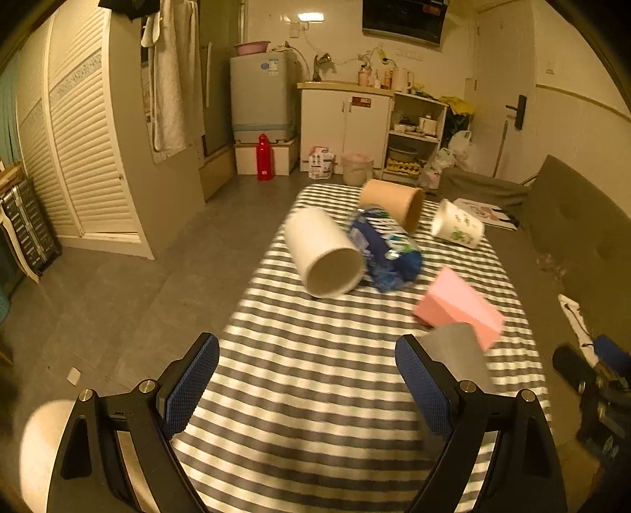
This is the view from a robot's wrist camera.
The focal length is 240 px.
[INFO] the tan cup @ (392, 203) depth value: 337 millimeters.
[INFO] nearest pick (the small fridge @ (262, 99), the striped table @ (315, 375)): The striped table.
[INFO] farther from camera (the pink cup @ (459, 306) vs the grey cup @ (459, 355)): The pink cup.
[INFO] measured distance the white cup @ (323, 253) to the crumpled blue packet @ (384, 249): 73 millimeters.
[INFO] the crumpled blue packet @ (384, 249) depth estimate: 257 millimeters.
